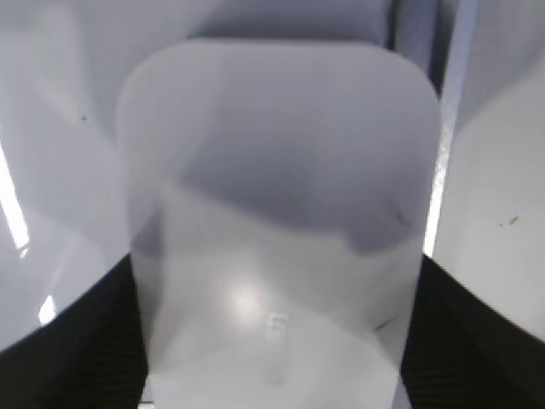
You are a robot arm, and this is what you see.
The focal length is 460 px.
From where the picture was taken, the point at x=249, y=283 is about 10.3cm away.
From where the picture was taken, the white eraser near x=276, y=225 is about 9.7cm away.
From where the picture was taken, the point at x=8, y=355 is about 7.5cm away.
